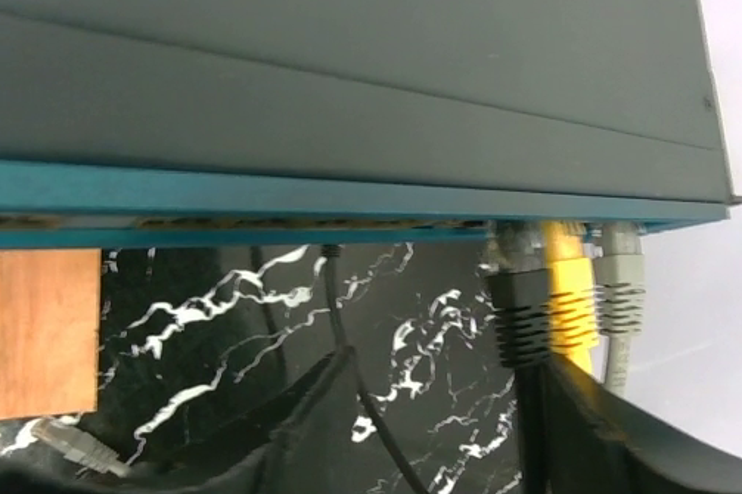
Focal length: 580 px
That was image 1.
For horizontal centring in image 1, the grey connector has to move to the right.
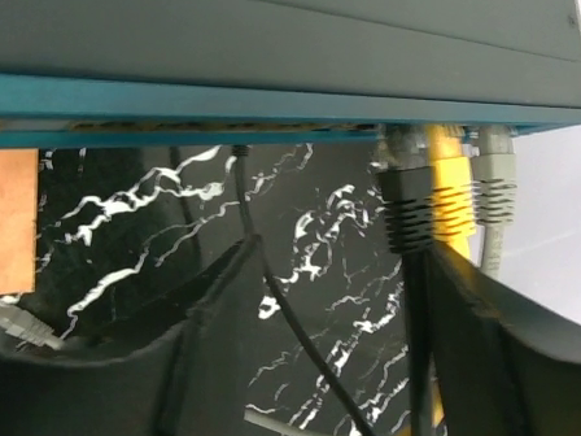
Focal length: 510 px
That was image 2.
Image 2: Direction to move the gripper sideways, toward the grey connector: left.
